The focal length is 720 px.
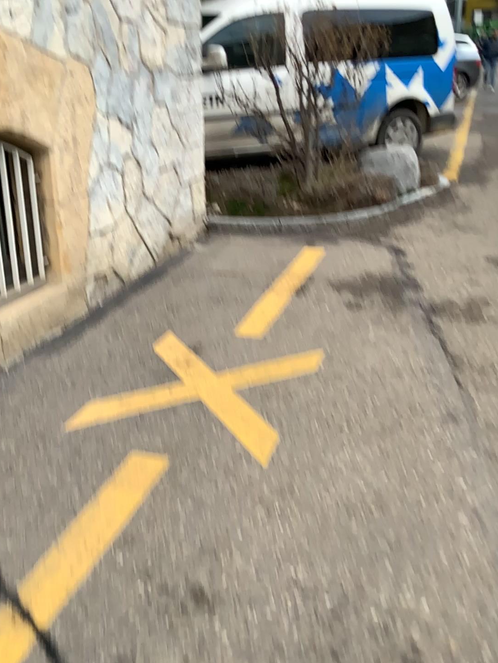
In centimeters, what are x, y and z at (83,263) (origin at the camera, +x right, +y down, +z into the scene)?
(-88, -36, 382)

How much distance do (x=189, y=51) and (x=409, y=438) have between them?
333 cm

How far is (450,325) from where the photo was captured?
390 centimetres

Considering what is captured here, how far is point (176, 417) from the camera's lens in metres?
2.86

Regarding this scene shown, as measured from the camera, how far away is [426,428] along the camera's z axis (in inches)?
112

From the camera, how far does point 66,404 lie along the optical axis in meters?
2.96

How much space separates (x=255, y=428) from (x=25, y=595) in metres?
1.04

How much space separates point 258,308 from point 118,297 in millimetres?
838

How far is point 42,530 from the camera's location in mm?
2208

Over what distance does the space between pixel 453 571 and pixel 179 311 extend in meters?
2.35

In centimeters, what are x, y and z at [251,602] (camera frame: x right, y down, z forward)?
(1, 72, 194)

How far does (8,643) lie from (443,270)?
12.4 ft

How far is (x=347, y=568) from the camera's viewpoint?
2.07m

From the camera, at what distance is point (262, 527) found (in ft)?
7.37

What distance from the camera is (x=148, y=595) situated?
1.95 m

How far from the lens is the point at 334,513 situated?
2.32 meters

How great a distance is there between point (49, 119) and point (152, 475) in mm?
1835

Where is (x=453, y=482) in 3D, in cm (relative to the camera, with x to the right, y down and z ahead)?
(69, 51, 249)
